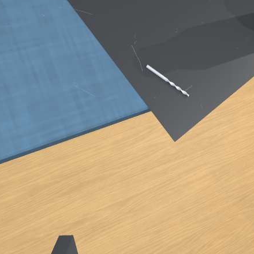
How far is the drill bit from me, looking through this camera? (in cm) Use a full sentence.

The z-distance from the camera to the drill bit is 29.5 centimetres.

